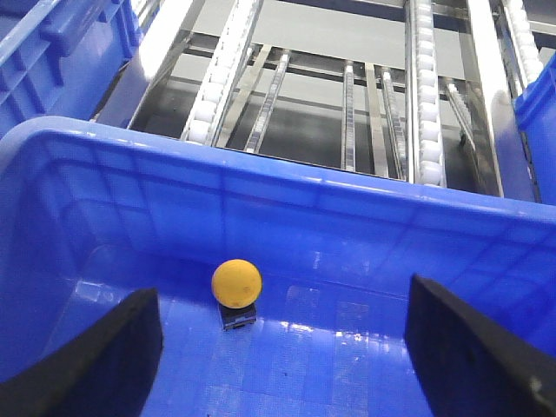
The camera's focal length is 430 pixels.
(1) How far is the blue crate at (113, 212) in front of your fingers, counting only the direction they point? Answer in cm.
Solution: Around 24.1 centimetres
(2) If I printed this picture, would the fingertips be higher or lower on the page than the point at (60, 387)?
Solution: Higher
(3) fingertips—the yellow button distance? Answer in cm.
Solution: Around 22.0 centimetres
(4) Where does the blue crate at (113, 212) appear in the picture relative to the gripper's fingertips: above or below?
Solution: Above
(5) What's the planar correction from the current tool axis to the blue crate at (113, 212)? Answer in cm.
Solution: Left by 14.3 centimetres, down by 6.9 centimetres
